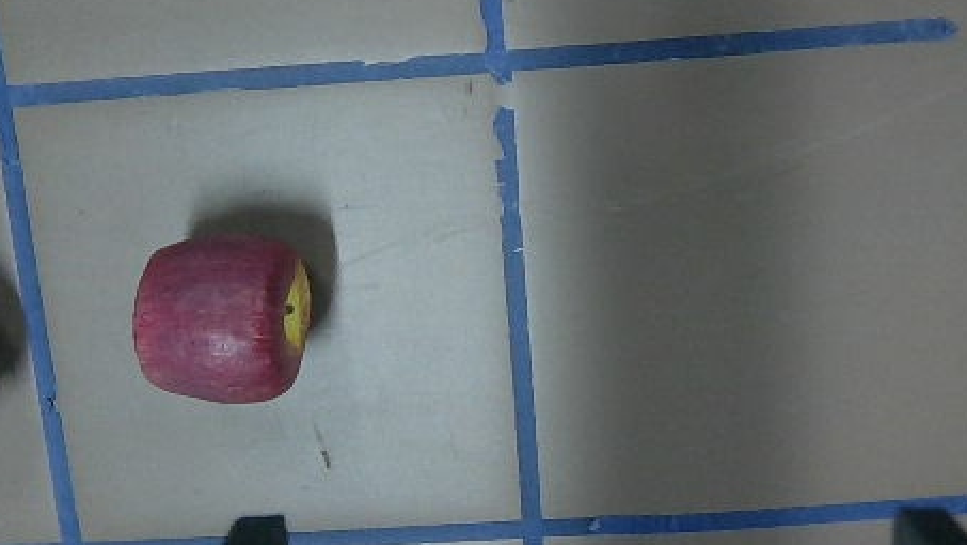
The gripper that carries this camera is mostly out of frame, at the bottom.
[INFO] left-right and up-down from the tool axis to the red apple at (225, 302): Left 0.136 meters, down 0.026 meters
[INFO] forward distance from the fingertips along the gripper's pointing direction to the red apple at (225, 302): 0.263 meters
